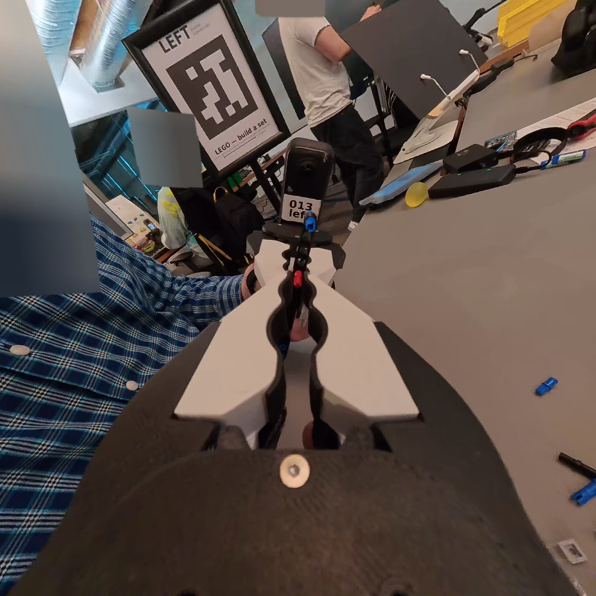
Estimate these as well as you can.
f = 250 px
> How far into the scene is the standing person seen at x=322, y=80, counting from the camera?
1.415m.
> How far back from the lens is the surface at x=383, y=23?
0.656m.
> Is the sign seen at x=206, y=87 out past 1.4m from the camera? True or false?
False.
> Which has more distance from the camera: the surface at x=360, y=211 or the surface at x=486, y=96?
The surface at x=360, y=211.
